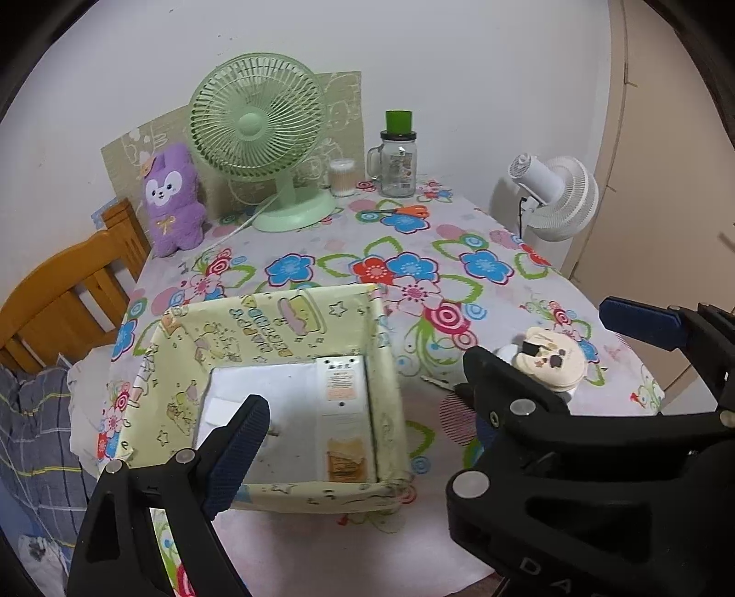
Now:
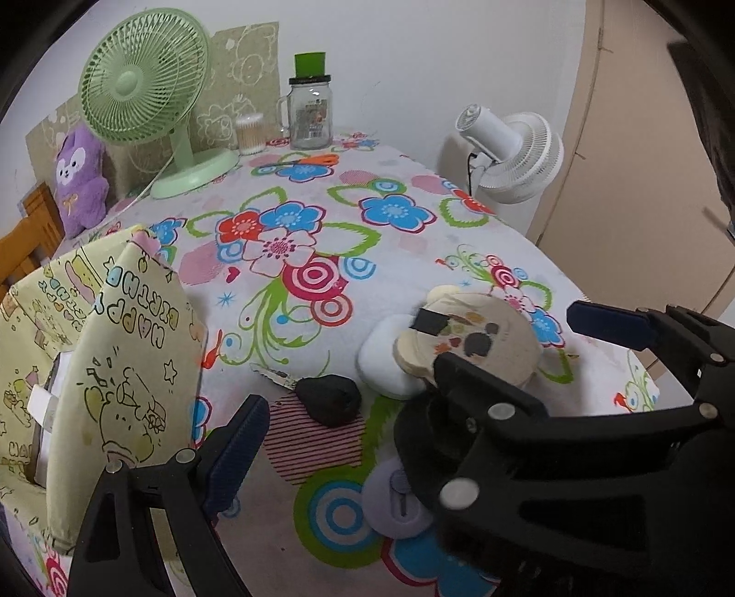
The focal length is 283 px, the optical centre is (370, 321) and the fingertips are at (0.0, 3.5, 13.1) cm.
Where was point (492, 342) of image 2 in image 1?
[562, 360]
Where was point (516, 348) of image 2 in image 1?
[574, 363]
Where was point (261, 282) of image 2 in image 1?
[411, 320]
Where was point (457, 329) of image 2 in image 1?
[544, 353]
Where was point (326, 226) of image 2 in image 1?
[443, 277]
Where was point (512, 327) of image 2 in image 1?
[572, 351]
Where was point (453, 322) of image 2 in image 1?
[542, 349]
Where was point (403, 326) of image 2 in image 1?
[515, 351]
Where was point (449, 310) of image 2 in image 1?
[539, 342]
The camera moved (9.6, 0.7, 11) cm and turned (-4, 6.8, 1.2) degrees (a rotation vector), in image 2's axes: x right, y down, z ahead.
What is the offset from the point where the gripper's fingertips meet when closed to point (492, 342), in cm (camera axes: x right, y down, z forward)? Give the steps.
Match in image 1: (562, 360)
Lens distortion: too large to triangulate
Depth ≈ 14.3 cm
Right of the camera ≈ 6.6 cm
Down from the camera ≈ 1.2 cm
Offset = (right, down, depth) − fingertips = (6.6, 1.2, 14.3) − (0.0, 3.5, 13.1) = (6.6, -2.3, 1.2) cm
Would the fingertips close on that exact spot? no
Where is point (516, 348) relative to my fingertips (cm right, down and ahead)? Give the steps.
Match in image 1: (574, 363)
Lens distortion: too large to triangulate
Depth ≈ 13.9 cm
Right of the camera ≈ 7.9 cm
Down from the camera ≈ 1.5 cm
Offset = (right, down, depth) − fingertips = (7.9, 1.5, 13.9) − (0.0, 3.5, 13.1) = (7.9, -2.0, 0.8) cm
Would the fingertips close on that exact spot? no
